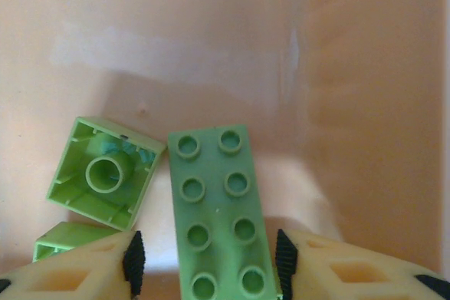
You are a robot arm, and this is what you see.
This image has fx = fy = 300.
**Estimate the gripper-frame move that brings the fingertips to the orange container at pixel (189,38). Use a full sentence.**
Measured from the fingertips in gripper coordinates, the orange container at pixel (189,38) lies 0.3 inches to the left, 2.1 inches up and 2.3 inches forward.

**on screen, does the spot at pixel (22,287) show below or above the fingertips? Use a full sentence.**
The spot at pixel (22,287) appears below the fingertips in the picture.

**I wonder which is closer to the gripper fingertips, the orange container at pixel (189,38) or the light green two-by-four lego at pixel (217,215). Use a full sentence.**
Out of the orange container at pixel (189,38) and the light green two-by-four lego at pixel (217,215), the TCP is closer to the light green two-by-four lego.

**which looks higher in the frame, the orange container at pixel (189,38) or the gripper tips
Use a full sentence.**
The orange container at pixel (189,38) is higher in the frame.

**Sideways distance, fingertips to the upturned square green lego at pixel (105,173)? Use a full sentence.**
Centering the tool tip on the upturned square green lego at pixel (105,173) calls for a sideways translation of 1.6 inches to the left.

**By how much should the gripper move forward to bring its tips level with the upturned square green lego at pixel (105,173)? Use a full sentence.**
The forward offset of the upturned square green lego at pixel (105,173) from the gripper's fingertips along the tool axis is 1.1 inches.

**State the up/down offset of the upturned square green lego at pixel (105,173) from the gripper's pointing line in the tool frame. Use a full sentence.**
In the gripper's frame, the upturned square green lego at pixel (105,173) sits relative to its pointing line, up or down, at 0.3 inches up.

